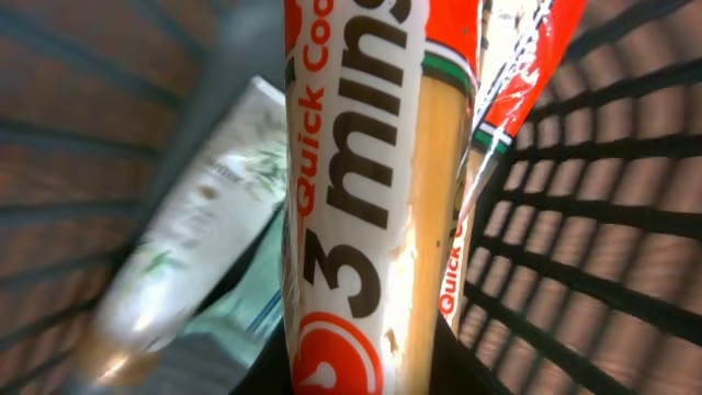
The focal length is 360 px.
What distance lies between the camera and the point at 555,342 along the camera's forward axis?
0.17 meters

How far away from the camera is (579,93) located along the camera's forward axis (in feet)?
0.64

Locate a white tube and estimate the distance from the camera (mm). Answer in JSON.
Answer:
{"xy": [199, 241], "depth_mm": 218}

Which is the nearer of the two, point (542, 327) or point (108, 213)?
point (542, 327)

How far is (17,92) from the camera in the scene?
0.13 m

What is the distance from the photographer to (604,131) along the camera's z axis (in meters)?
0.18

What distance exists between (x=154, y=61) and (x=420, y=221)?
0.650 feet

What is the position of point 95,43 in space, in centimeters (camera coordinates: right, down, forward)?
(-11.0, -6.6, 15.1)

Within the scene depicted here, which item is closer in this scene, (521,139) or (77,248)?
(77,248)

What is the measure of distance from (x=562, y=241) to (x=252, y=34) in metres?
0.23

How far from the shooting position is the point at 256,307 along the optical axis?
235 mm

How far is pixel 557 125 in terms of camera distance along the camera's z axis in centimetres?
21.4

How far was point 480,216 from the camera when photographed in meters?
0.26

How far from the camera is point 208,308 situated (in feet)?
0.77

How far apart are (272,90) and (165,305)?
15.3cm

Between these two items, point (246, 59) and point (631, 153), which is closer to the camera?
point (631, 153)

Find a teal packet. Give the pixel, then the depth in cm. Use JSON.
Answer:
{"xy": [258, 302], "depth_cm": 23.4}

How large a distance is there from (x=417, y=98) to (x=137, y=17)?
17.4 centimetres

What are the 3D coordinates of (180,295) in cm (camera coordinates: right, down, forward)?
(-10.6, 6.0, 21.8)
